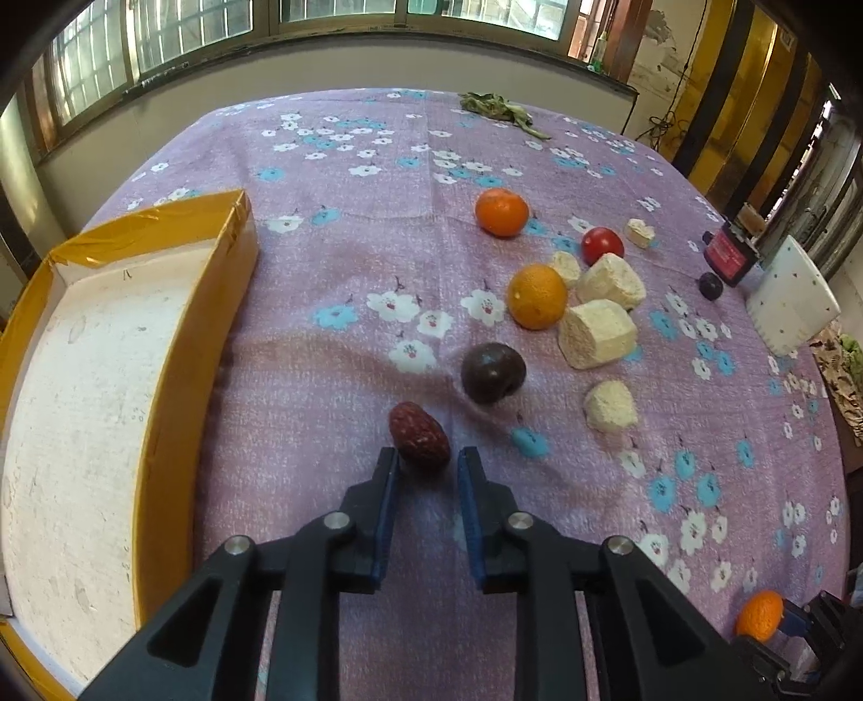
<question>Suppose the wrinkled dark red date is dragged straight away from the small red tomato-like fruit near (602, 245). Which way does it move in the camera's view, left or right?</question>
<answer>Left</answer>
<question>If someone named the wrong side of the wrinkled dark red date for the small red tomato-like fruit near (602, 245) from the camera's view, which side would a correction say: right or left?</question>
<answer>Right</answer>
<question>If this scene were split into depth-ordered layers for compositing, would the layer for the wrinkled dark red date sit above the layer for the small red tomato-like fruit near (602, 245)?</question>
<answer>Yes</answer>
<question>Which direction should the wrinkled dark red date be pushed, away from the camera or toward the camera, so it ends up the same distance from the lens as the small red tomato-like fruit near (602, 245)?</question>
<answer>Away from the camera</answer>
